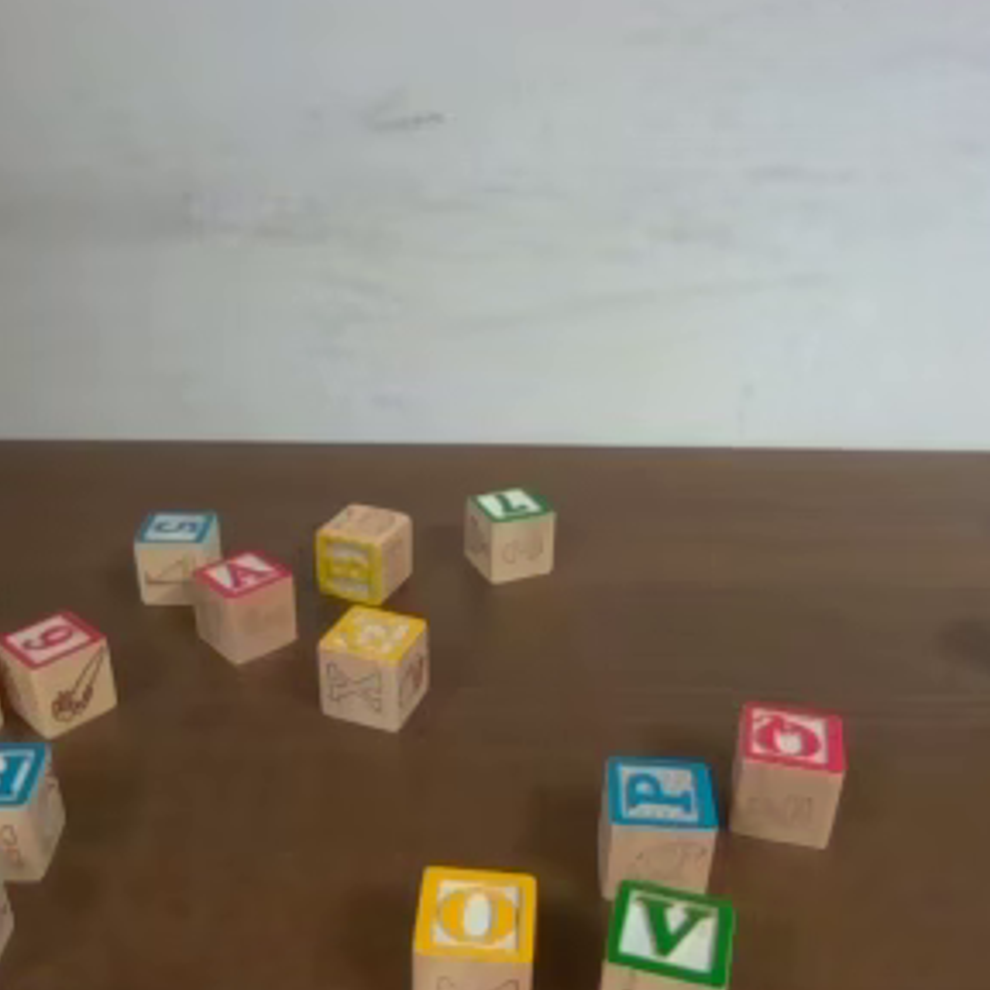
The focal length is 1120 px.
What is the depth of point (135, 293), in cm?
59.7
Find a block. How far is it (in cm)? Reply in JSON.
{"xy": [476, 905], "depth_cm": 29.0}
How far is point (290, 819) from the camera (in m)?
0.365
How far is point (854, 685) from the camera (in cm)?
42.5
